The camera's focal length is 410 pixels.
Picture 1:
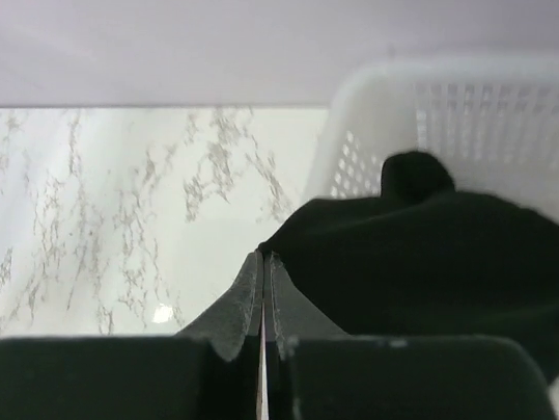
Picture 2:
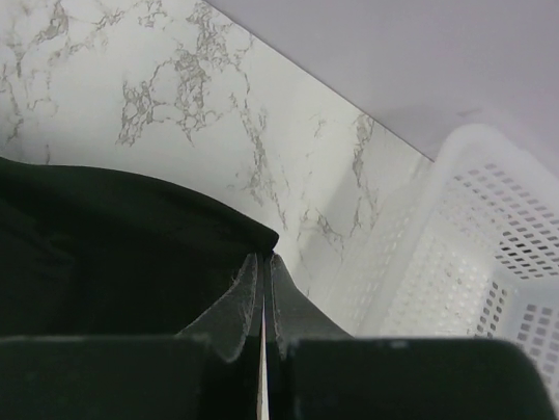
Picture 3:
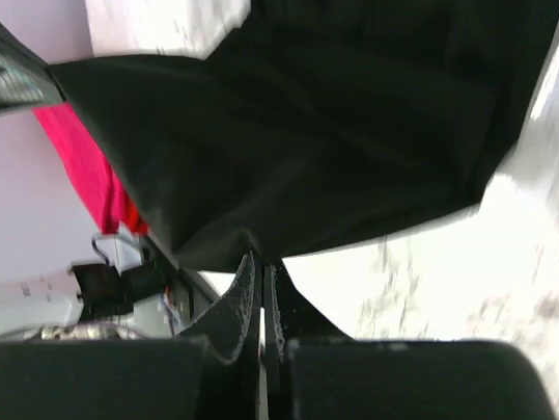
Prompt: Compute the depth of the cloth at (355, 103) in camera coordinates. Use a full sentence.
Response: Looking through the camera, the cloth at (355, 103) is about 9.0 inches away.

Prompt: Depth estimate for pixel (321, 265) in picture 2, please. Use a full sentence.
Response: Looking through the camera, pixel (321, 265) in picture 2 is about 13.7 inches away.

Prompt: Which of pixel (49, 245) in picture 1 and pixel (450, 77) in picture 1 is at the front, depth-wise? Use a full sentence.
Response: Pixel (49, 245) in picture 1 and pixel (450, 77) in picture 1 differ in depth, and the closer of them is pixel (450, 77) in picture 1.

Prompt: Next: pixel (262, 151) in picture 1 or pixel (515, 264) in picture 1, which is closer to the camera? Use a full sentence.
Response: Between pixel (262, 151) in picture 1 and pixel (515, 264) in picture 1, the one closer to the camera is pixel (515, 264) in picture 1.

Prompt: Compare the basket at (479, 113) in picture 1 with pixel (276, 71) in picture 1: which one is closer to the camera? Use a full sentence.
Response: Of the two, the basket at (479, 113) in picture 1 and pixel (276, 71) in picture 1, the one nearest the camera is the basket at (479, 113) in picture 1.

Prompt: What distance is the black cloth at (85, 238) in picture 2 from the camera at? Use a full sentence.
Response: The black cloth at (85, 238) in picture 2 sits 11.2 inches from the camera.

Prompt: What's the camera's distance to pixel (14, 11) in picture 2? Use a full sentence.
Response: Pixel (14, 11) in picture 2 lies at roughly 10.8 inches from the camera.

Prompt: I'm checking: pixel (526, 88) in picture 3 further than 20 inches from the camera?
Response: no

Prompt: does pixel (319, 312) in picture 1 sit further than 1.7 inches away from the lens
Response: yes

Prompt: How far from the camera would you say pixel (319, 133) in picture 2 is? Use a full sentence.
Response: As far as I can tell, pixel (319, 133) in picture 2 is 14.1 inches from the camera.

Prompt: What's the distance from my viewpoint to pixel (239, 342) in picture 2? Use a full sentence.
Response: Along the camera's viewing axis, pixel (239, 342) in picture 2 is 2.9 inches out.

